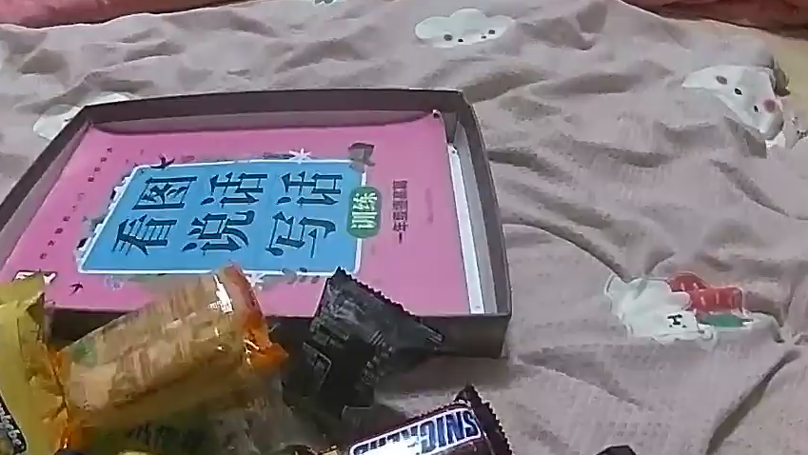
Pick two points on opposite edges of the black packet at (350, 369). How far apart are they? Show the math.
Real size ≈ 5.5 cm
Edges: (321, 418), (393, 301)
Size in the image = √((393 - 321)² + (418 - 301)²) = 137 px
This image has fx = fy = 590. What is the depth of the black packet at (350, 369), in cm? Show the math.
Distance = focal length × real size / size in the image = 590 × 5.5 / 137 = 23.7 cm
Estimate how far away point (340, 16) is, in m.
0.569
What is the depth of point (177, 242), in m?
0.337
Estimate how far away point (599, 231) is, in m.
0.328
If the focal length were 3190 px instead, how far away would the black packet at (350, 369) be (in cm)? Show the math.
Distance = focal length × real size / size in the image = 3190 × 5.5 / 137 = 128.1 cm
